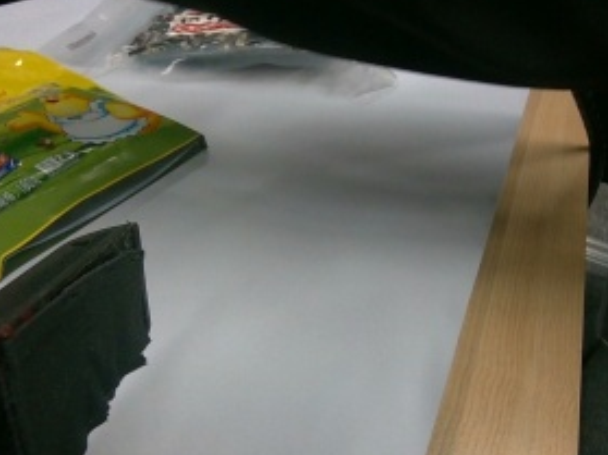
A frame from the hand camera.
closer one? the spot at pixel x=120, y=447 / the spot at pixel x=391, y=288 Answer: the spot at pixel x=120, y=447
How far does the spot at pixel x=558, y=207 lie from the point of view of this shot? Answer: 11.4 inches
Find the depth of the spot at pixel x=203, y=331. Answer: 7.2 inches
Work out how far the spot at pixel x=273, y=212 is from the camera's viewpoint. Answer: 9.5 inches
